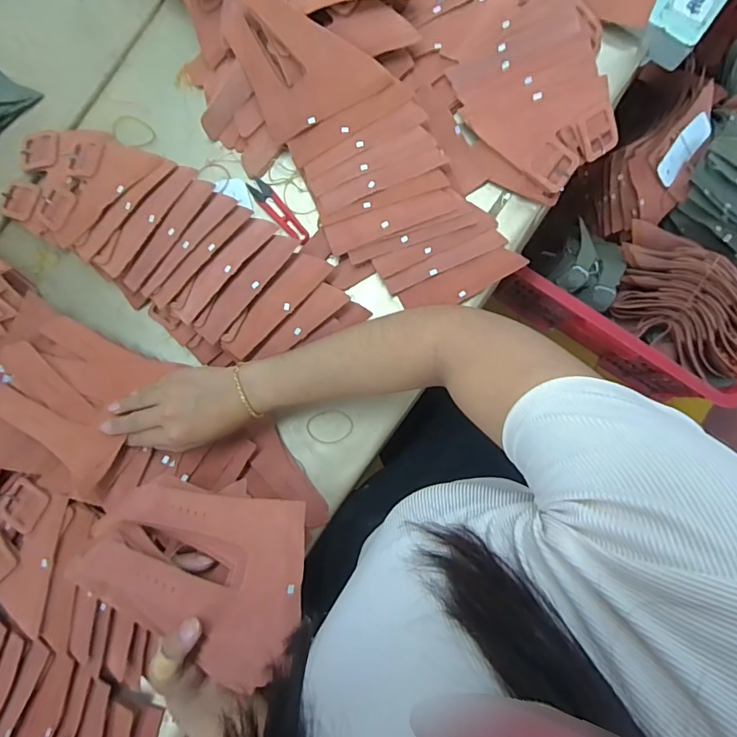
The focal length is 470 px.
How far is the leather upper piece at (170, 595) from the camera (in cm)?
37.1
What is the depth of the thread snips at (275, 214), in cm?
56.3
